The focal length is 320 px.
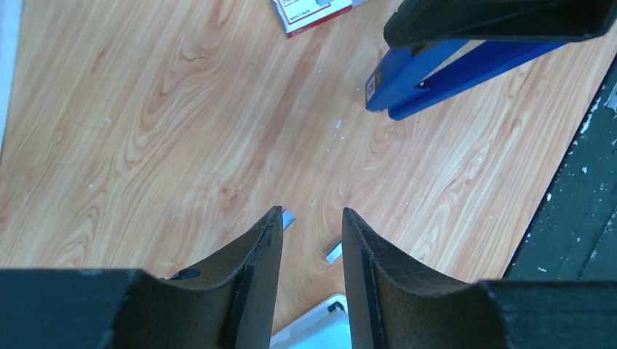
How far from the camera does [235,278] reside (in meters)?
0.071

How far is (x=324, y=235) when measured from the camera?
0.303 metres

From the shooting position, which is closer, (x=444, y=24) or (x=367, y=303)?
(x=367, y=303)

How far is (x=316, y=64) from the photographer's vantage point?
0.985 ft

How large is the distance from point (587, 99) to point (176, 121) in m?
0.401

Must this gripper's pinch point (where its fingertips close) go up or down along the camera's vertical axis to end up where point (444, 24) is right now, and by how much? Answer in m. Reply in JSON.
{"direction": "up", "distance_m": 0.081}

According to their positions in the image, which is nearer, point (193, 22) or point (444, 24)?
point (444, 24)

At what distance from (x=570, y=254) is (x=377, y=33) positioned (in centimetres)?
28.6

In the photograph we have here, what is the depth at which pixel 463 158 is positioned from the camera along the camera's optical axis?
0.305 metres

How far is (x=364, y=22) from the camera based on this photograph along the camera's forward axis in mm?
301

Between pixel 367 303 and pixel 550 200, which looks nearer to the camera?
pixel 367 303

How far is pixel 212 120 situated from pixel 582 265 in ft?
1.265

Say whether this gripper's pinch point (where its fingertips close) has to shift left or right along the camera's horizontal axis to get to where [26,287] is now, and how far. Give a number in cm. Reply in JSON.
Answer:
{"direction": "left", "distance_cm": 2.9}

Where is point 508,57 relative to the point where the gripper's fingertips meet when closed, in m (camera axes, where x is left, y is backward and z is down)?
(-0.095, -0.001, -0.075)

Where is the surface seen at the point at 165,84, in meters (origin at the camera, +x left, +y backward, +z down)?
(0.141, -0.298, -0.088)

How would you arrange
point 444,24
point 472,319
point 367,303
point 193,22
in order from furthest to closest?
1. point 193,22
2. point 444,24
3. point 367,303
4. point 472,319

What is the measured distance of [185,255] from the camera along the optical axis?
11.81 inches

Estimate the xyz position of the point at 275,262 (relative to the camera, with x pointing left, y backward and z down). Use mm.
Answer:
(14, -115, 31)

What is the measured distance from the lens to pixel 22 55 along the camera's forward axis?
0.965 ft

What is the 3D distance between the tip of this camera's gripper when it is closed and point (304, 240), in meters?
0.159

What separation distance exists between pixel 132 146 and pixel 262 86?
5.37 inches

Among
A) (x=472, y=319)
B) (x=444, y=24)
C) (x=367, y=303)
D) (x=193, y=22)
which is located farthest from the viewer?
(x=193, y=22)

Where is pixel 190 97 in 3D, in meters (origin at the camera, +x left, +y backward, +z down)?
(0.117, -0.298, -0.077)

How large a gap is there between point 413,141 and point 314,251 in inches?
5.61

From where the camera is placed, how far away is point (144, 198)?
29.8 centimetres

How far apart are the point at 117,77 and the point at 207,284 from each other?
0.308 metres

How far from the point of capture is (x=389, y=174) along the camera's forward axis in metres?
0.303
